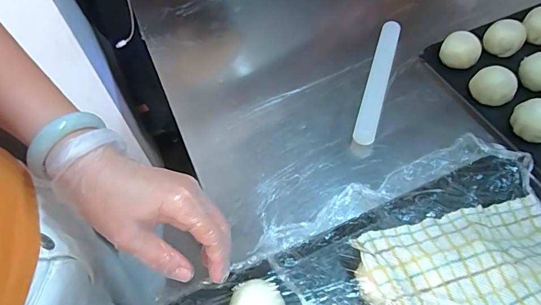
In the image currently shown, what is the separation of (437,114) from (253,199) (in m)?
0.26

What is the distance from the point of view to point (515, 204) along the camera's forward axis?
41.1cm

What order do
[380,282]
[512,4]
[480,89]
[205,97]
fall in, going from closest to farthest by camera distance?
1. [380,282]
2. [480,89]
3. [512,4]
4. [205,97]

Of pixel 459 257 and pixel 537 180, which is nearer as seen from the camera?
pixel 459 257

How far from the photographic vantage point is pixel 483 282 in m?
0.34

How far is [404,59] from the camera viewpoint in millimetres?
564

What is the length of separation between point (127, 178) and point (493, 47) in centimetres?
51.1

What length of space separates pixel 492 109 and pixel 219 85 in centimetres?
56.1

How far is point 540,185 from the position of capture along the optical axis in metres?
0.42

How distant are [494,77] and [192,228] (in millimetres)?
420

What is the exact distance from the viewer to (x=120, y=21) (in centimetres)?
90.4

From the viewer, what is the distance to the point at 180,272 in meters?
0.29

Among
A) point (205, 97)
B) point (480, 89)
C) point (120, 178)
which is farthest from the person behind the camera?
point (205, 97)

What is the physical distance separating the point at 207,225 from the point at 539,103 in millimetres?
401

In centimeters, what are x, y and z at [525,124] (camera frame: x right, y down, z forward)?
(29.2, -3.2, 44.4)

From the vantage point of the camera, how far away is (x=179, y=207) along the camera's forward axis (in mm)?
275

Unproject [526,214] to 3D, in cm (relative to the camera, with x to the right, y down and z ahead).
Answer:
(26.6, 6.4, 40.2)

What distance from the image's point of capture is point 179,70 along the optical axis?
2.875 feet

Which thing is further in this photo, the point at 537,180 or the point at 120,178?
the point at 537,180

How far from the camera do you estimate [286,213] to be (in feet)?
1.42

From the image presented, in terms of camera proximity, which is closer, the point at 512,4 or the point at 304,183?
the point at 304,183

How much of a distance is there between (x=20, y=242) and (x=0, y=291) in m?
0.04

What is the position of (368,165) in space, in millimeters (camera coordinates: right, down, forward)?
(116, 16, 461)
